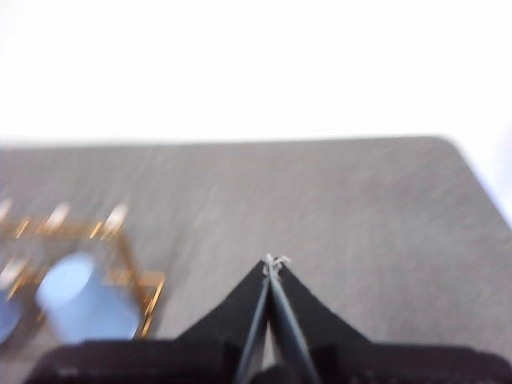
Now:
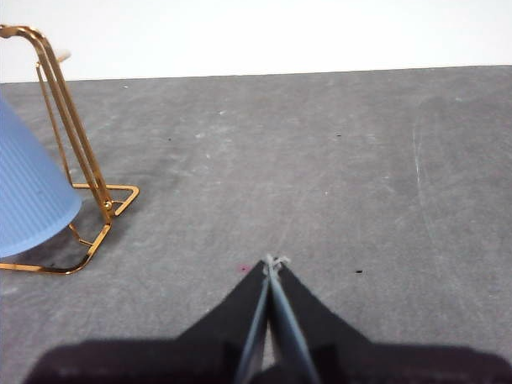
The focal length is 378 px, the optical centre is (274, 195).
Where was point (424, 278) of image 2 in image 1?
hidden
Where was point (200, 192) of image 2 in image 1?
[204, 286]
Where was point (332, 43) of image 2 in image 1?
[296, 120]
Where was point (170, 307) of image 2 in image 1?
hidden
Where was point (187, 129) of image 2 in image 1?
[187, 216]
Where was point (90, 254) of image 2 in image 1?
hidden
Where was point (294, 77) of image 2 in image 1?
[266, 147]
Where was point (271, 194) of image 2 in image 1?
hidden
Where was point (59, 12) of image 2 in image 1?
[66, 95]
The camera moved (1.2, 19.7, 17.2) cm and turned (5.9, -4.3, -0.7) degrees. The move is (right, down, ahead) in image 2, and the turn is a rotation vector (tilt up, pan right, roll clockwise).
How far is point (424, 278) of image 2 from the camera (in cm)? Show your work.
In image 1: hidden, so can't triangulate
Depth by eye ~ 27.9 cm
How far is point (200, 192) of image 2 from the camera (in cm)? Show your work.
In image 1: (204, 286)
Lens distortion: small
Corrected for the turn = (204, 286) rotated by (-5.9, 4.3, 0.7) degrees = (230, 326)
Parallax in y = 326 - 192 = 134 px
Pixels from centre = 326 - 195 = 131 px
Depth = (focal length * move down - pixels from centre * move ahead) / parallax = (378 * 19.7 - 131 * 17.2) / 134 = (7446.6 - 2253.2) / 134 = 5193.4 / 134 = 38.8 cm
